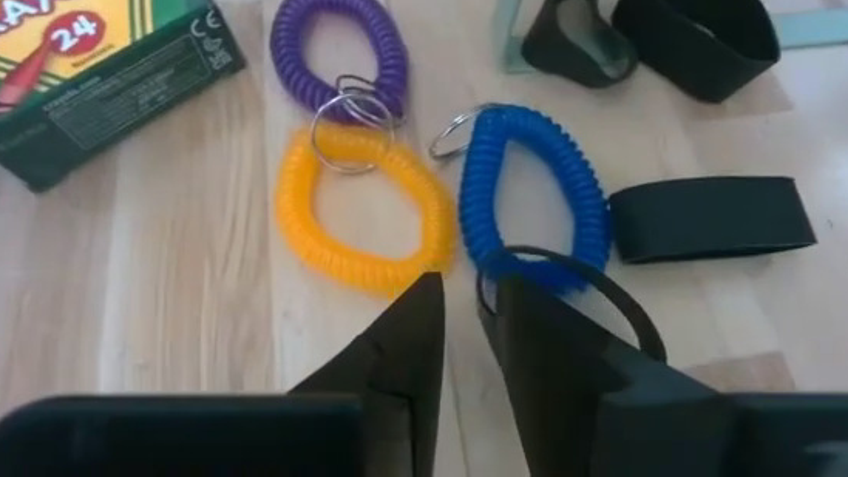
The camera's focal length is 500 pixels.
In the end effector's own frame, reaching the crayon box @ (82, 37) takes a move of 105 millimetres to the left, 52 millimetres up and 47 millimetres forward.
